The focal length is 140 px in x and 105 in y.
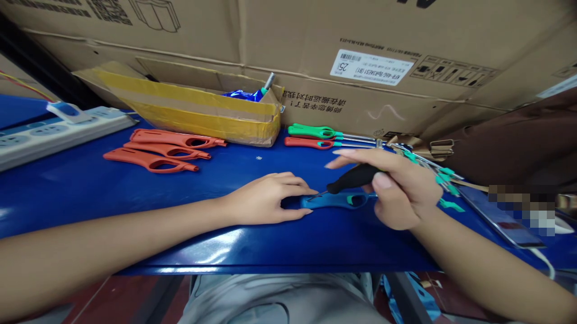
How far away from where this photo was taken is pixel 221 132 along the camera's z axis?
29.2cm

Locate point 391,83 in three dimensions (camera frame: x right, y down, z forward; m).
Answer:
(0.201, -0.214, 0.297)

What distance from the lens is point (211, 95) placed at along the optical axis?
22.1 centimetres

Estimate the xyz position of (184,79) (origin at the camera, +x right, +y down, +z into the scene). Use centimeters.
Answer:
(-22.5, -22.6, 30.0)

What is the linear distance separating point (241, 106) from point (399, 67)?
0.31 metres

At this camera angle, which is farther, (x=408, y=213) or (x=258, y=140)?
(x=258, y=140)

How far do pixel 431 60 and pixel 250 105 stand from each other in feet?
1.11

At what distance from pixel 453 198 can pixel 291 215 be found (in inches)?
15.67

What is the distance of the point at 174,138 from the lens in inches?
11.22

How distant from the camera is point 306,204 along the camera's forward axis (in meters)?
0.24

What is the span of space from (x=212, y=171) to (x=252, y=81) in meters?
0.25

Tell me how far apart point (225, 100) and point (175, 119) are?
5.26 inches

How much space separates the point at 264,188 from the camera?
7.78 inches

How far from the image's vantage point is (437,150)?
0.39 metres

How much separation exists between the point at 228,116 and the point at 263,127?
65mm

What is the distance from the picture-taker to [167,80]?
303 mm

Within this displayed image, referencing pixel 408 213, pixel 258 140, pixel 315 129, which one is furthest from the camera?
pixel 315 129

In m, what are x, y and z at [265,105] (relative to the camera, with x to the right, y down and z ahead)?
(-0.044, -0.120, 0.230)

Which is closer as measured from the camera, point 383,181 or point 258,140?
point 383,181

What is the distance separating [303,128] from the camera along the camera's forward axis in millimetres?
383

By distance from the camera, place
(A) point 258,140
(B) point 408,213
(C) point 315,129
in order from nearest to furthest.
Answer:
1. (B) point 408,213
2. (A) point 258,140
3. (C) point 315,129

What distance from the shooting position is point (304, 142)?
0.37 m
